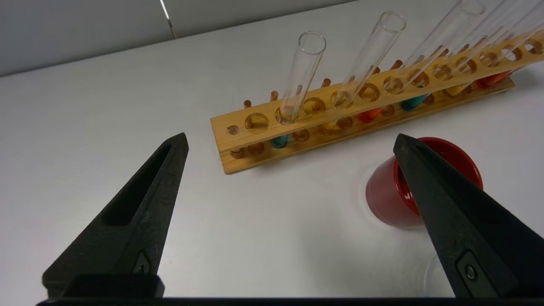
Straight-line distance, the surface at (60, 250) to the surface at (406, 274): 38 cm.
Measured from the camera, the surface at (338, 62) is 40 cm away.
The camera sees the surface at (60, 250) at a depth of 30 cm.
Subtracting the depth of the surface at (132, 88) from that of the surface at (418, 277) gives -7 cm.
